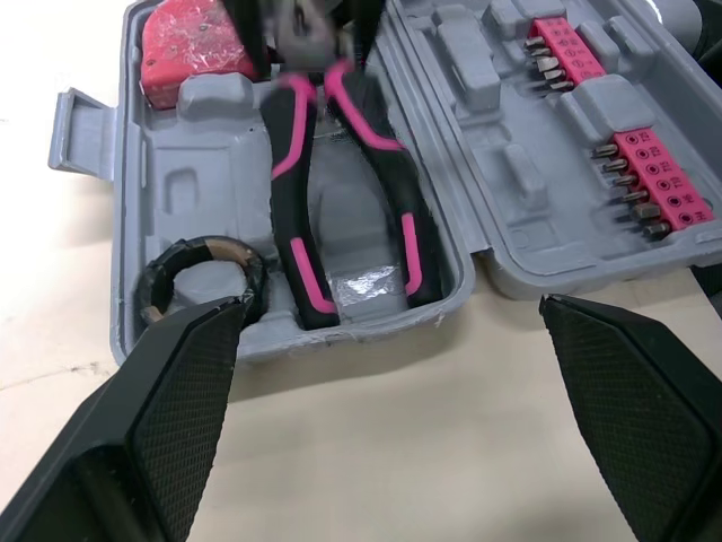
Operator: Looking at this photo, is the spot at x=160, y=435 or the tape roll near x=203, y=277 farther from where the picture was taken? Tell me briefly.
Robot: the tape roll near x=203, y=277
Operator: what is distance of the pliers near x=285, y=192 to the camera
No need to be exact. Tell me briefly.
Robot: Roughly 158 mm.
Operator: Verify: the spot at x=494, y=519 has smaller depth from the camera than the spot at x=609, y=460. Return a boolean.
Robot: False
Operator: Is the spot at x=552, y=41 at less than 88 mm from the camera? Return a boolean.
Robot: False
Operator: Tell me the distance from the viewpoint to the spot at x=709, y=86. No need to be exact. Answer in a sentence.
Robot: It's 182 mm away.
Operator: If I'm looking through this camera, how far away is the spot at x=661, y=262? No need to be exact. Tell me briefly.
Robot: About 146 mm.
